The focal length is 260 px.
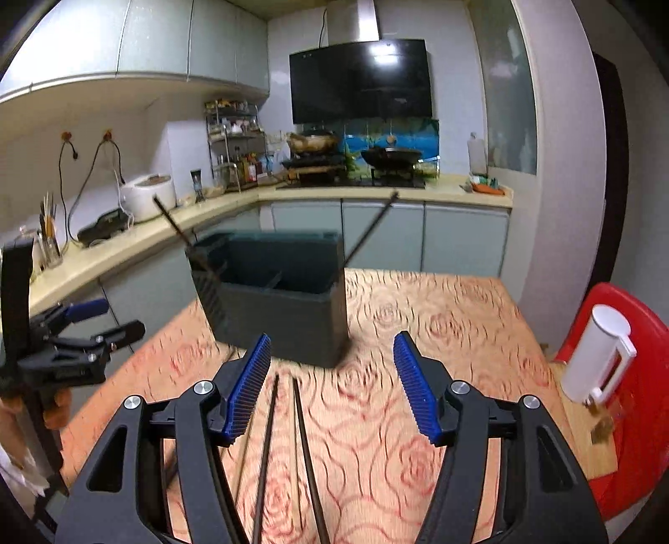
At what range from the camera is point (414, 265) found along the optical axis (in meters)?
1.13

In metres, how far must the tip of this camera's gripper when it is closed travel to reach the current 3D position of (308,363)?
0.22

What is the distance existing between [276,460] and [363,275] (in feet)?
1.37

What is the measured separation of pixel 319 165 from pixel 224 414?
4.233ft

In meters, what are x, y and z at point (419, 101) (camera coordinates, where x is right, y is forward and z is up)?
(0.485, 1.143, 0.964)

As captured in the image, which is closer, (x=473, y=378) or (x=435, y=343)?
(x=473, y=378)

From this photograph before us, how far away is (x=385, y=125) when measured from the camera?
1365 millimetres

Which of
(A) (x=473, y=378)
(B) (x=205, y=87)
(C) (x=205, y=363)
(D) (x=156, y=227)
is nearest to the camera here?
(A) (x=473, y=378)

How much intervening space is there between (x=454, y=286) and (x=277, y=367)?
37.4 cm

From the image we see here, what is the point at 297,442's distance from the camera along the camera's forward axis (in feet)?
0.74

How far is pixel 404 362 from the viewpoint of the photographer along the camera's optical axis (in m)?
0.10

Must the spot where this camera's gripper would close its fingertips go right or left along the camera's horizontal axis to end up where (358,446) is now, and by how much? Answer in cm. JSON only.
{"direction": "right", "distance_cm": 2.5}

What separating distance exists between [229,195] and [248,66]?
90.9 centimetres

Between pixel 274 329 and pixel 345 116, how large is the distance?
141.9 cm

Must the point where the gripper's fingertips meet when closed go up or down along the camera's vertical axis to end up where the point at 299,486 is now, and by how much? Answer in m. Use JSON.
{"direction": "down", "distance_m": 0.162}

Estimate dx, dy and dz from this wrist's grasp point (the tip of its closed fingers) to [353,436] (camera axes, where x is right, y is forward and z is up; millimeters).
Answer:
(21, 101, -132)

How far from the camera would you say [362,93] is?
3.987ft

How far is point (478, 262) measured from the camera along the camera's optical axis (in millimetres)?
1016

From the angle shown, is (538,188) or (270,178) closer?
(538,188)

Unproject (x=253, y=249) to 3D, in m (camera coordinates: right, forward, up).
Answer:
(-0.102, 0.322, 0.033)

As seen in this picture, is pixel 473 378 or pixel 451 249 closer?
pixel 473 378

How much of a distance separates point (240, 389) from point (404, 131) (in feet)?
5.34

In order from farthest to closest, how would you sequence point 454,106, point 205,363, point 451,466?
point 454,106, point 205,363, point 451,466

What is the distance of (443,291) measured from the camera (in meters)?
0.47

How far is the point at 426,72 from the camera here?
1037 mm

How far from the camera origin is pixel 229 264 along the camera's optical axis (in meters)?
0.34

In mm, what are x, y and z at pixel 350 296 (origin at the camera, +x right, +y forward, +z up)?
(34, 488, -41)
